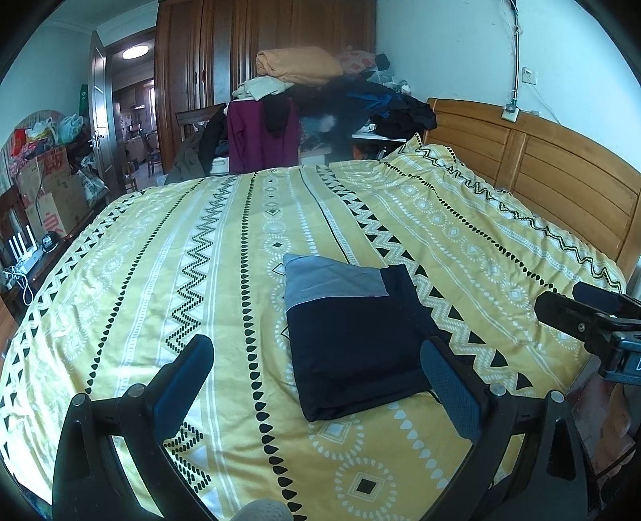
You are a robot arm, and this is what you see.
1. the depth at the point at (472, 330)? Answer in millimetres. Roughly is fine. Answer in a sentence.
Seen from the camera, the point at (472, 330) lies at a depth of 416 mm.
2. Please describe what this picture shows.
The picture shows a bedroom in which a folded dark item with a lighter blue band lies on a bed with a patterned yellow cover, with piled clothes, a wooden wardrobe and an open doorway behind it and black mechanical arms in the foreground.
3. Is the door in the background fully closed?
No, it is open.
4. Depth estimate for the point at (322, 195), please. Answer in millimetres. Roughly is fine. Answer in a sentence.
The point at (322, 195) appears at a camera distance of 945 mm.
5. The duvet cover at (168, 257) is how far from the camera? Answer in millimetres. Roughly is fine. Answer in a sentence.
The depth of the duvet cover at (168, 257) is 584 mm.
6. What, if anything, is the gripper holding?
Nothing visible.
